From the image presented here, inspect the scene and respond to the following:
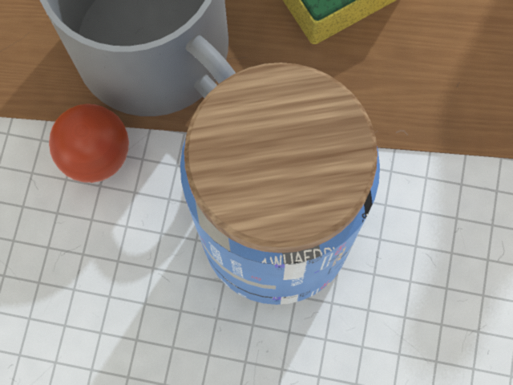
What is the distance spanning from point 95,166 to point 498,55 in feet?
0.789

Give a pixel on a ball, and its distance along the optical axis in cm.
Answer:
(88,143), 44.5 cm

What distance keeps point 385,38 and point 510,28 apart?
0.075 metres

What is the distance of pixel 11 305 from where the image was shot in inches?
18.38

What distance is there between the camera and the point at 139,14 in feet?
1.654

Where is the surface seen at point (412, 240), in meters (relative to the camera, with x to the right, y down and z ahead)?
(0.086, 0.026, 0.474)

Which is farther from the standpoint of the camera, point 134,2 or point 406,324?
point 134,2

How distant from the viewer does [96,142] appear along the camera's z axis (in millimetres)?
446

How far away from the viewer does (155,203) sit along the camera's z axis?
481 millimetres

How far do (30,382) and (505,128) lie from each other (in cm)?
29.8

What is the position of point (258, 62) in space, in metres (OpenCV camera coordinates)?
(0.001, -0.076, 0.500)

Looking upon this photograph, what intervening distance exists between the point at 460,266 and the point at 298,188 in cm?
17.6

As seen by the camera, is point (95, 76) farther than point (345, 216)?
Yes

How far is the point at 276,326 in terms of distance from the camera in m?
0.462

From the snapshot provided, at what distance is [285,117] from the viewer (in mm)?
335

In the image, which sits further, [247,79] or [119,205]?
[119,205]

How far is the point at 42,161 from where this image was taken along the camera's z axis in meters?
0.488

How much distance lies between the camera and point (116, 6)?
50.6 centimetres
